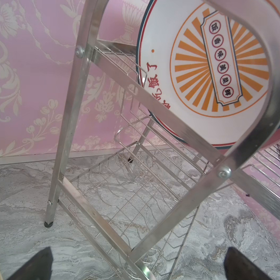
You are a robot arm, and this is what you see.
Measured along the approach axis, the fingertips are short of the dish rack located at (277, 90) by 4.4 cm.
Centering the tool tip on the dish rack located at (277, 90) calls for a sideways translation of 8.1 cm to the right.
